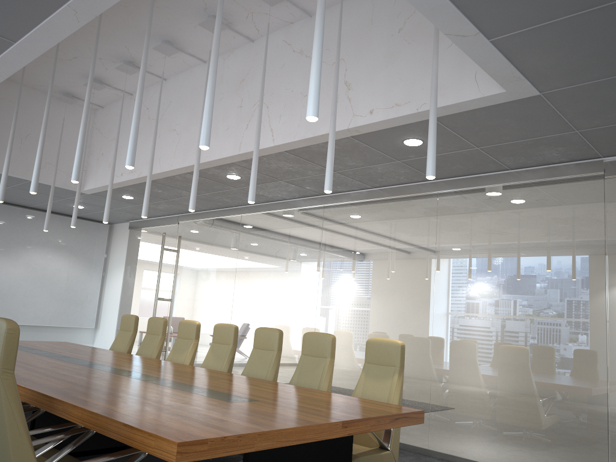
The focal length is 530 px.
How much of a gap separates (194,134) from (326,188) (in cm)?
340

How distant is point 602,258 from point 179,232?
7930 mm

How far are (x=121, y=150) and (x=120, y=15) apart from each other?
2738mm

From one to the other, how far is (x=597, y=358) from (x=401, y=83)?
3459 millimetres

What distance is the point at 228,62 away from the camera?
713 centimetres

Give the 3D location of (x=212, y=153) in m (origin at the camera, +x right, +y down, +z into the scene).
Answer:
(-1.26, -1.03, 7.02)

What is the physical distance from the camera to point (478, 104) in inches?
183

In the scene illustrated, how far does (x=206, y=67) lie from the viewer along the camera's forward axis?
24.6 feet

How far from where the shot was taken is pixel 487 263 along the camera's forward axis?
6.48 meters

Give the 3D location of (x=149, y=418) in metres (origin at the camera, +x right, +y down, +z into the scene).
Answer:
(-0.90, 1.07, 3.03)

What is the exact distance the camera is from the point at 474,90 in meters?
4.57

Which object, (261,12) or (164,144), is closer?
(261,12)

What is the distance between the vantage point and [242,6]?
20.0ft

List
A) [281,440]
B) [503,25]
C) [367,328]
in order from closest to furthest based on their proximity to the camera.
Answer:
[281,440]
[503,25]
[367,328]

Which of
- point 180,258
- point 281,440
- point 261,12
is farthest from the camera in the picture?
point 180,258

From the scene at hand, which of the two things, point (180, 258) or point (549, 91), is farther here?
point (180, 258)

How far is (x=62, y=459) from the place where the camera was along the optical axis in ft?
11.9

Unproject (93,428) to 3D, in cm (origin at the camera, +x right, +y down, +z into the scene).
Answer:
(-124, 114, 307)

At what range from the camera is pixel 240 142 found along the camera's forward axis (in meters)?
6.65

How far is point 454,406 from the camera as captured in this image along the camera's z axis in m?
6.45

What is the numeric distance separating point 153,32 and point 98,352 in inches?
166

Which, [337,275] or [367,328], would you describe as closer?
[367,328]

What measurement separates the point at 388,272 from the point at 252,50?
3466 mm
